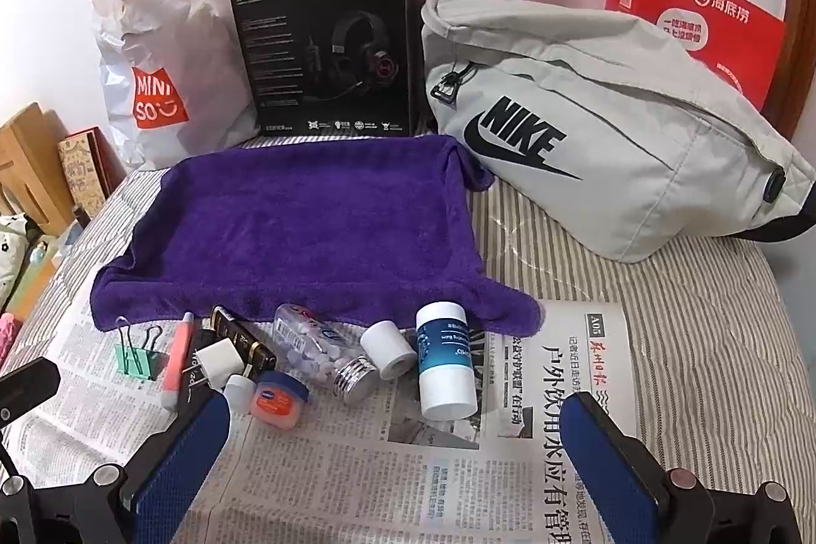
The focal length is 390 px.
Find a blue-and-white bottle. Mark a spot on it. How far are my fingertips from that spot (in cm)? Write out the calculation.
Where the fingertips would meet: pixel (398, 389), depth ≈ 12.9 cm
Blue-and-white bottle: pixel (444, 360), depth ≈ 23.6 cm
Forward = object depth - fingertip depth = 23.6 - 12.9 = 10.7 cm
Right of the fingertips ≈ 2.9 cm
Down from the fingertips ≈ 1.2 cm
Total distance = √(forward² + right² + down²) = √(10.7² + 2.9² + 1.2²) = 11.2 cm
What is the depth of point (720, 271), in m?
0.307
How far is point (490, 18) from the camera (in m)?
0.295
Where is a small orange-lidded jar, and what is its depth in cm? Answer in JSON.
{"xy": [277, 398], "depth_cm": 24.0}
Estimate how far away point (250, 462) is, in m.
0.228
